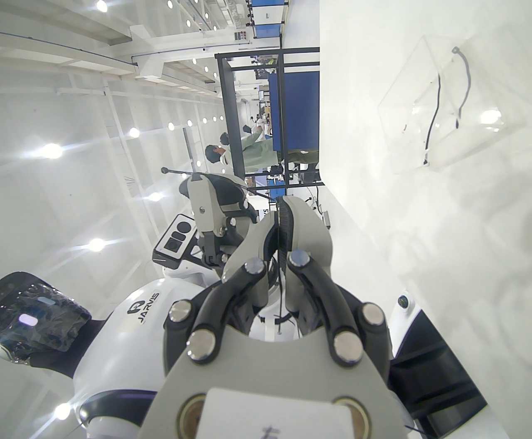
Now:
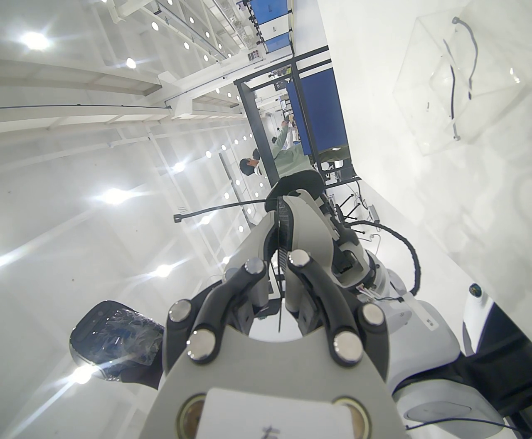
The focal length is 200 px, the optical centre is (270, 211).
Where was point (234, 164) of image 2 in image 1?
[198, 143]
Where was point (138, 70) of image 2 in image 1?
[109, 15]
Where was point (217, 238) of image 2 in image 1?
[166, 219]
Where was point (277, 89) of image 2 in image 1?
[257, 77]
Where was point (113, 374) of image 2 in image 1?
[20, 357]
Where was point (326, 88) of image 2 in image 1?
[307, 89]
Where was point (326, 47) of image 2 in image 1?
[317, 48]
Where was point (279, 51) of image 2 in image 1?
[267, 40]
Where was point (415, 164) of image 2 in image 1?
[379, 181]
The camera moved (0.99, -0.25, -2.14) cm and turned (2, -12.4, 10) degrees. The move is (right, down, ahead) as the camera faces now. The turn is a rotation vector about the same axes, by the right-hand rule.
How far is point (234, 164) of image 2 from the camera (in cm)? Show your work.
In image 1: (198, 143)
Lens distortion: small
With the camera's turn undone = (198, 143) rotated by (-2, 12.4, -10) degrees = (235, 163)
Shift in x = 235 - 234 = 1 px, too small to triangulate
Depth: about 670.0 cm
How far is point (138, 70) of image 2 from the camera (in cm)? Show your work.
In image 1: (109, 15)
Lens distortion: too large to triangulate
Depth: about 362.1 cm
